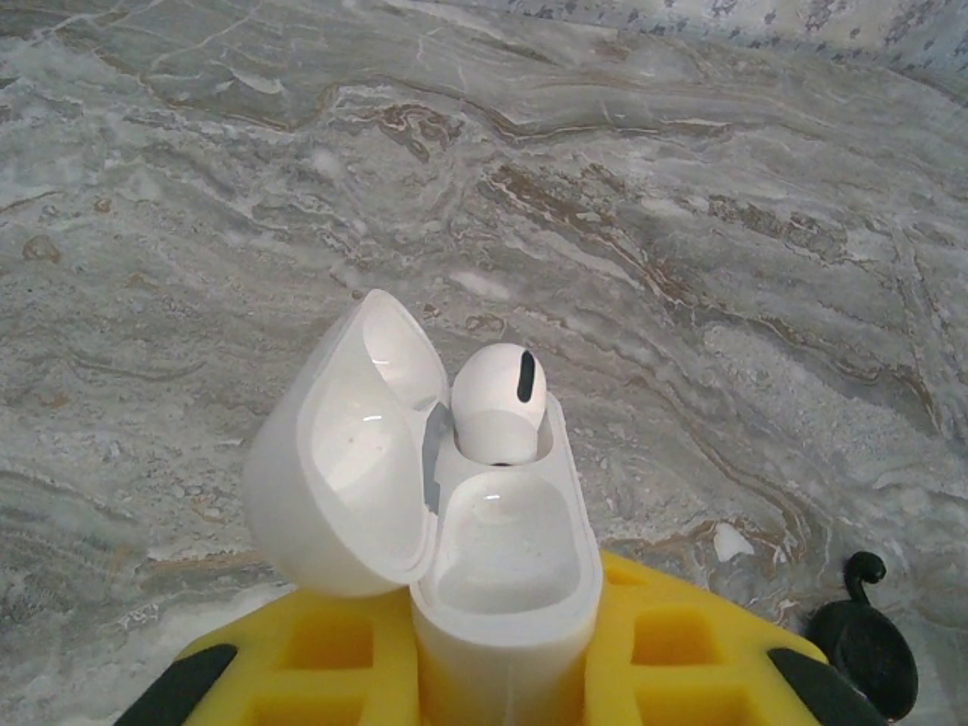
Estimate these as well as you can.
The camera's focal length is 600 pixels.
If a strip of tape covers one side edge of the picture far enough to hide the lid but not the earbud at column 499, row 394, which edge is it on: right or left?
left
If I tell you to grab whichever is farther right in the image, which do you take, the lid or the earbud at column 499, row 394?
the earbud
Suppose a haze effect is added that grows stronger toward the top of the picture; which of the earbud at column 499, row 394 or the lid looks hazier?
the earbud
